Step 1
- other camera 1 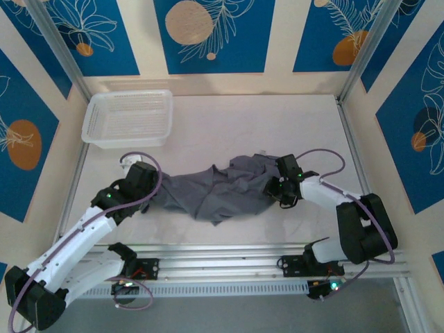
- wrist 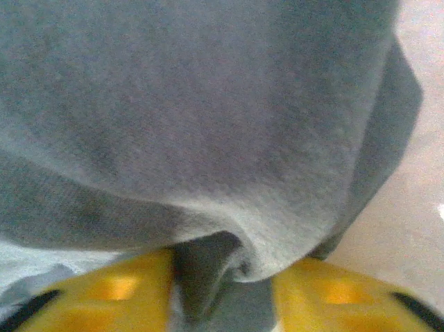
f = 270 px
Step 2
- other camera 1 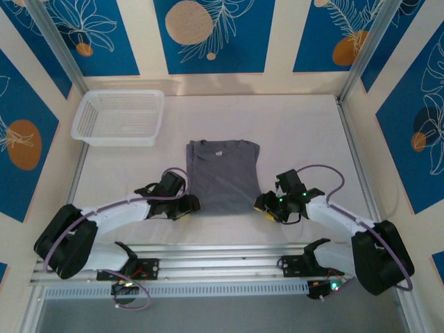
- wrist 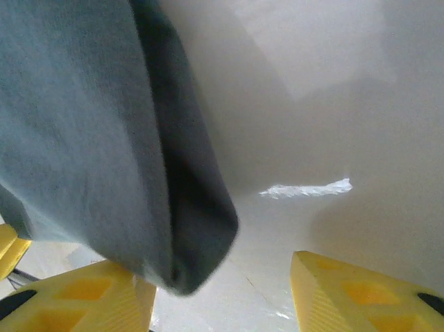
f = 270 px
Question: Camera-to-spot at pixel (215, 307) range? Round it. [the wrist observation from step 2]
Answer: 15 cm

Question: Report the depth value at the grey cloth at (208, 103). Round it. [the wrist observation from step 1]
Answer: 8 cm

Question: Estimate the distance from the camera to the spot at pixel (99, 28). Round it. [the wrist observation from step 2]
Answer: 8 cm

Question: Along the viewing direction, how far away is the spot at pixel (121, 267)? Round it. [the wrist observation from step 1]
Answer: 8 cm

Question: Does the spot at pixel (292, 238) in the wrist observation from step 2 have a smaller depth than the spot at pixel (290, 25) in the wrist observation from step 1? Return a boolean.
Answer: false

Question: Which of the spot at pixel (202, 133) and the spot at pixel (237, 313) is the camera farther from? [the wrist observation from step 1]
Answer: the spot at pixel (237, 313)

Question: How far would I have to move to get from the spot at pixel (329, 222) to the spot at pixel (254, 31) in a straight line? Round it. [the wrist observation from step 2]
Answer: 6 cm

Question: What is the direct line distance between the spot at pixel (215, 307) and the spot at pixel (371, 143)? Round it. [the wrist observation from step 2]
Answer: 13 cm

